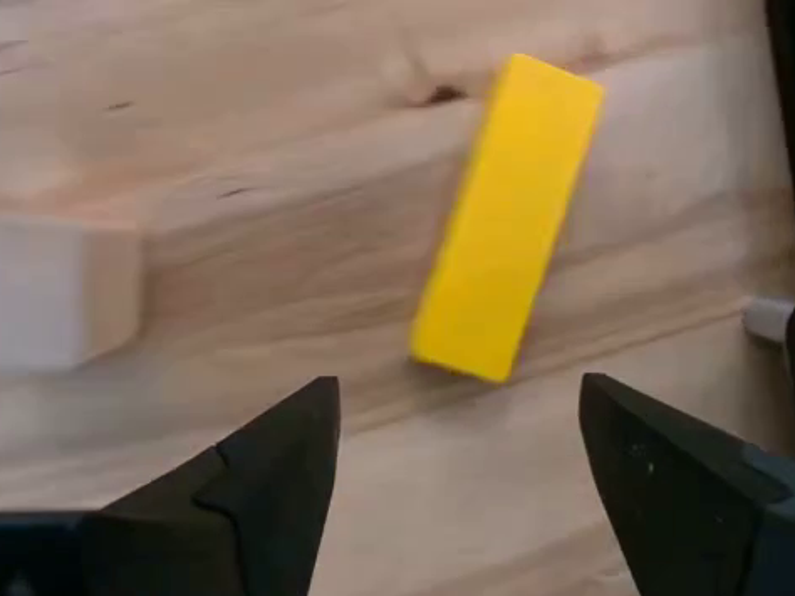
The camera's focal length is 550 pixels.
Q1. If a robot that mixes up left and right were told to grab the one on the left in this view, which of the plain wooden cube @ [27, 292] or the yellow bar would it grab?
A1. the yellow bar

Q2. With a horizontal ruler's zero at the left edge of the photo, which has the smaller reading, the plain wooden cube @ [27, 292] or the yellow bar?
A2. the plain wooden cube

